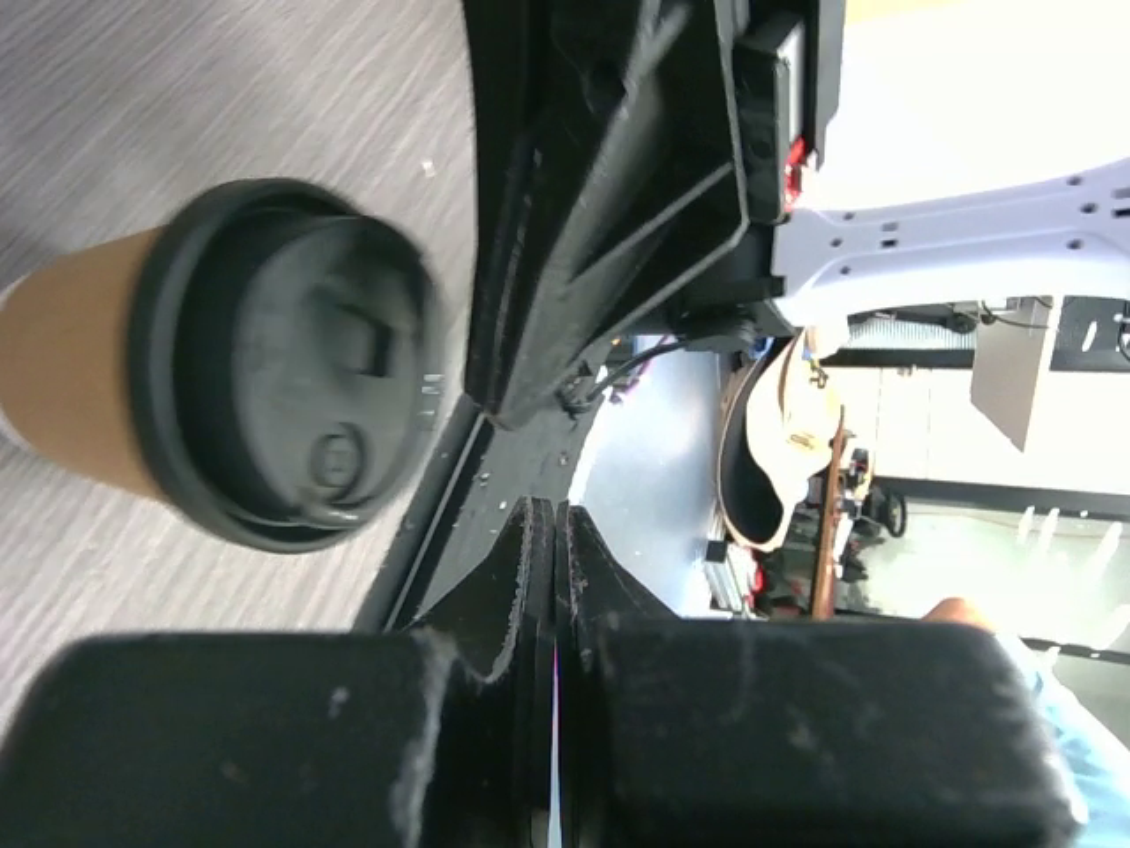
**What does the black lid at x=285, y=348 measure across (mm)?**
I'd say 70 millimetres.

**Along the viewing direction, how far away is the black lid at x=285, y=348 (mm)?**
The camera is 138 millimetres from the black lid at x=285, y=348.

